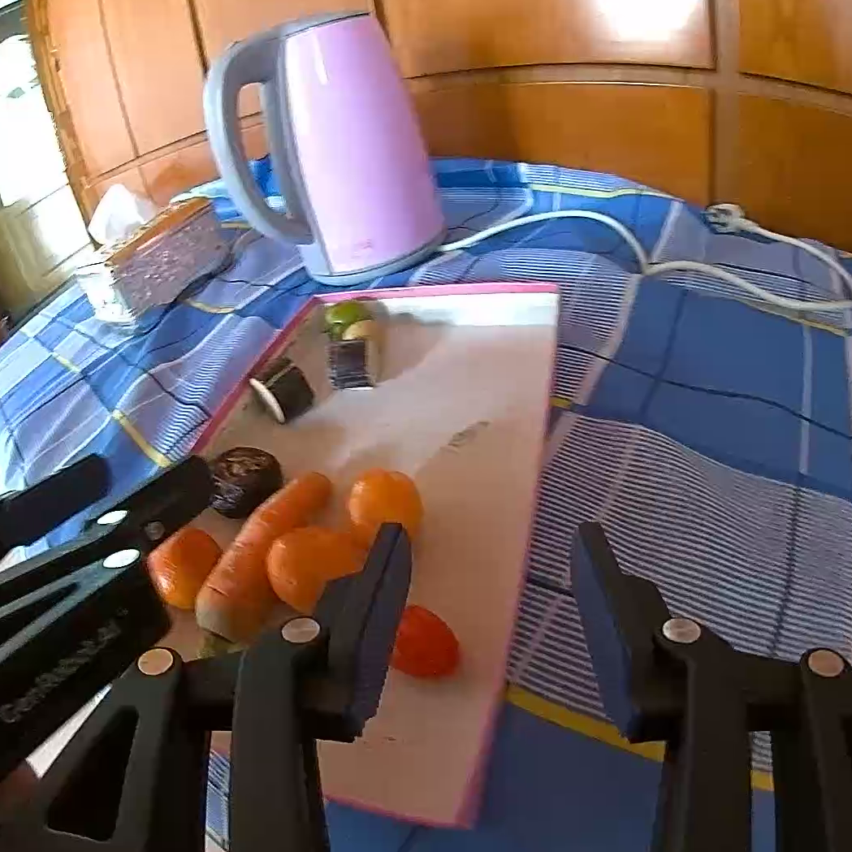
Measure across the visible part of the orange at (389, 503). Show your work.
Real size ≈ 3.2 cm
Endpoints: (348, 514), (419, 497)
Apparent size = √((419 − 348)² + (514 − 497)²) = 73 px
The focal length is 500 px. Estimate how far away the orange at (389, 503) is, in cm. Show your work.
Depth = focal length × real size / apparent size = 500 × 3.2 / 73 = 21.9 cm
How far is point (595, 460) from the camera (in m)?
0.249
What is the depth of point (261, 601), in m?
0.179
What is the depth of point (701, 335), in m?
0.309
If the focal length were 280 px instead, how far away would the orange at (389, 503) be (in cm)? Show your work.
Depth = focal length × real size / apparent size = 280 × 3.2 / 73 = 12.3 cm
